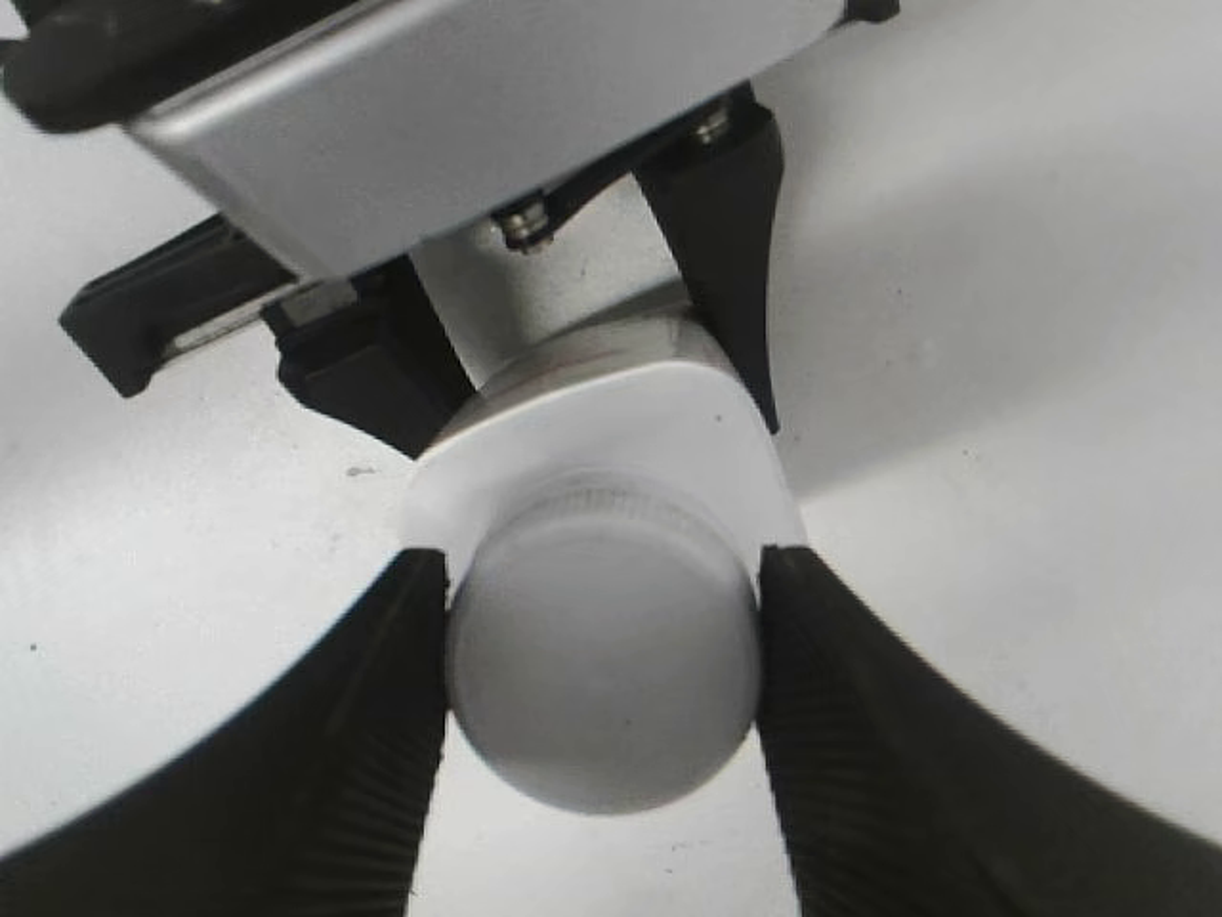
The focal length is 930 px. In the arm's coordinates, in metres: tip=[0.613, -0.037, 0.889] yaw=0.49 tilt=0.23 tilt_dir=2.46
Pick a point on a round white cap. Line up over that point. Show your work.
Round white cap: at (602, 660)
Where the gripper would land: (606, 620)
Offset right in the picture ≈ 0.001 m
Offset up in the picture ≈ 0.003 m
Picture right, in the arm's axes = (cos(yaw), sin(yaw)) = (cos(0.49), sin(0.49)) = (0.882, 0.471)
Picture up, in the arm's axes = (-sin(yaw), cos(yaw)) = (-0.471, 0.882)
Move = offset right · picture right + offset up · picture up = 0.001 · (0.882, 0.471) + 0.003 · (-0.471, 0.882) = (-0.001, 0.003) m
Target = tip + move = (0.613, -0.037) + (-0.001, 0.003) = (0.612, -0.034) m
Distance to move = √((-0.001)² + 0.003²) = 0.003 m
Lined up before moving (within 0.02 m)? 0.003 < 0.02, so yes
